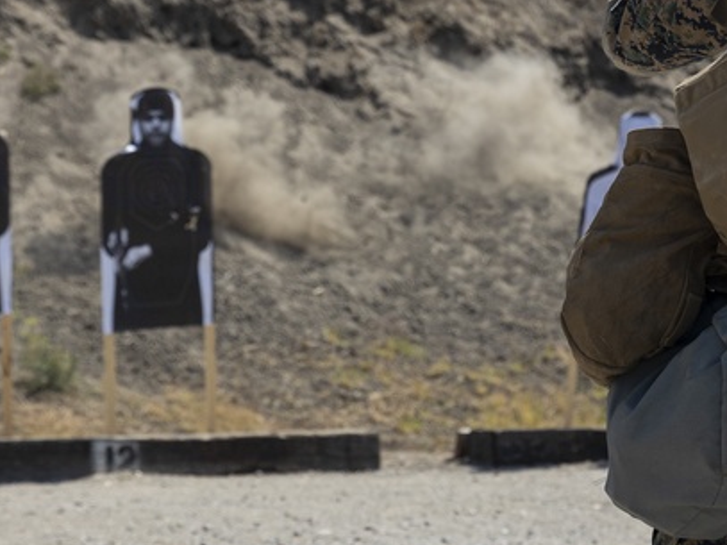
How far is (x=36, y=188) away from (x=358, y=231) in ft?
7.22

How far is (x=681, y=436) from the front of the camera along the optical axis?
8.74 ft

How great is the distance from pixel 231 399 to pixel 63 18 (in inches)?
165

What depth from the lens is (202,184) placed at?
1012 centimetres

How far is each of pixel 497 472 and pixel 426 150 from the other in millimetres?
5046

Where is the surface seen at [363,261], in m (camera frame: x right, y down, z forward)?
(0.00, -0.07, 12.48)

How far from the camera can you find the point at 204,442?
347 inches

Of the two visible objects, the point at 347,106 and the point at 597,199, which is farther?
the point at 347,106

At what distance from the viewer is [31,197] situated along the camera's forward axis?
1244cm

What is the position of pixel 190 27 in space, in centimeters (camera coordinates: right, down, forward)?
(-133, -189, 1414)

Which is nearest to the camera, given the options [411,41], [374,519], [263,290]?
[374,519]

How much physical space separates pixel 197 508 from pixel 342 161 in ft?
19.9

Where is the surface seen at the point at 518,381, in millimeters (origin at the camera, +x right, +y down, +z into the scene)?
(975, 684, 11384)

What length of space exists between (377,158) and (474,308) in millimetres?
1928

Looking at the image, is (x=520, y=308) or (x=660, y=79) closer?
(x=520, y=308)

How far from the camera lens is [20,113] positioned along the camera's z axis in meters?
13.1

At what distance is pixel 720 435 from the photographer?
2639 mm

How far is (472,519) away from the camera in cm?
752

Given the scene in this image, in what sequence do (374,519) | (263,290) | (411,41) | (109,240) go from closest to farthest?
(374,519) → (109,240) → (263,290) → (411,41)

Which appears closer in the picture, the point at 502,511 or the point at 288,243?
the point at 502,511

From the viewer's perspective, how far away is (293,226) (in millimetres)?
12534

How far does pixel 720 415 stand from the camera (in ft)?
8.69

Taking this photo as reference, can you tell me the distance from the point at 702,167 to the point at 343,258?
32.1ft
